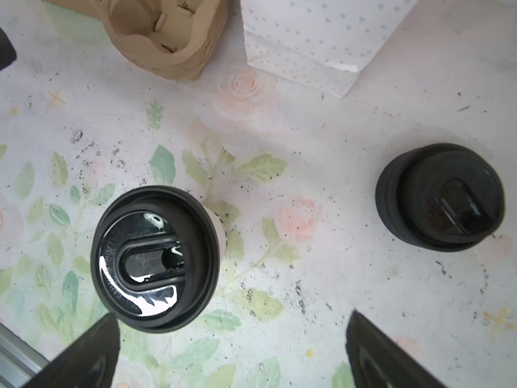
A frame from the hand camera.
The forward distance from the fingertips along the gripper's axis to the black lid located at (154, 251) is 4.7 centimetres.
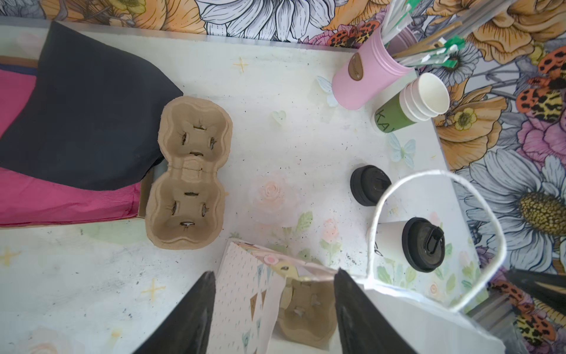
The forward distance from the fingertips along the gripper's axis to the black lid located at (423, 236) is 19.9 centimetres.
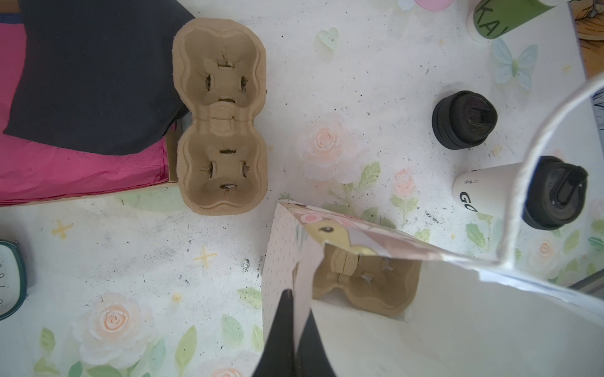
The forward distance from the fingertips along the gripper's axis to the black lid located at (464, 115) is 27.9 centimetres.
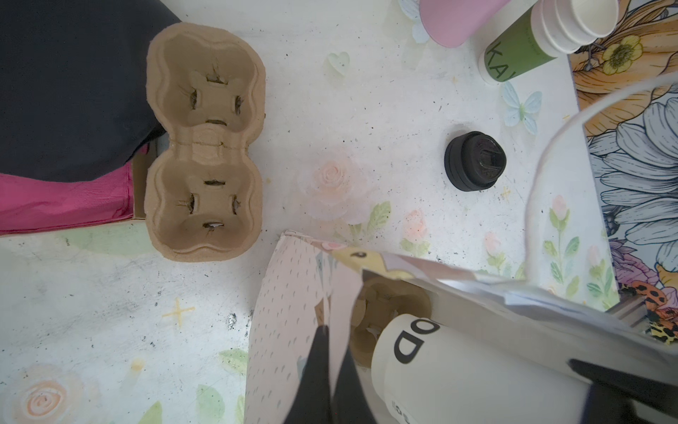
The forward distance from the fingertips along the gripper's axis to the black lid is 29.1 centimetres.
